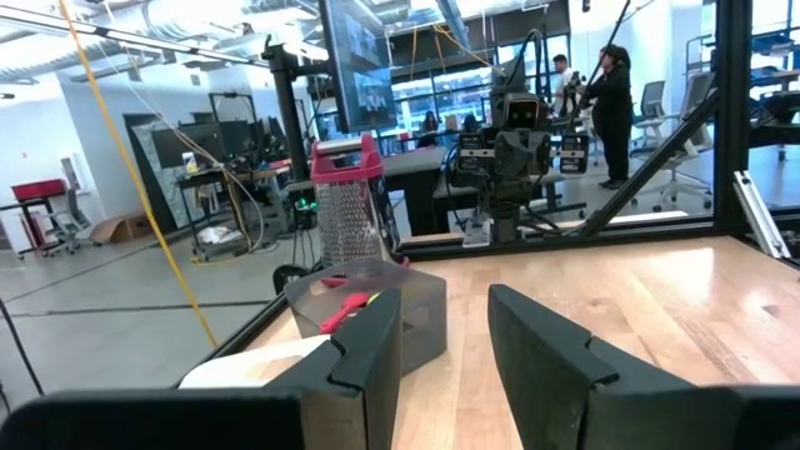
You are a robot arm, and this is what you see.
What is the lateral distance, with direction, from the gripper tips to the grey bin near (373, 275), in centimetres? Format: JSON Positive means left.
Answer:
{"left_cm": 5.3}
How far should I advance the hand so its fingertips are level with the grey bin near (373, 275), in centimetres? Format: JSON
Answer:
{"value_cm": 39.8}
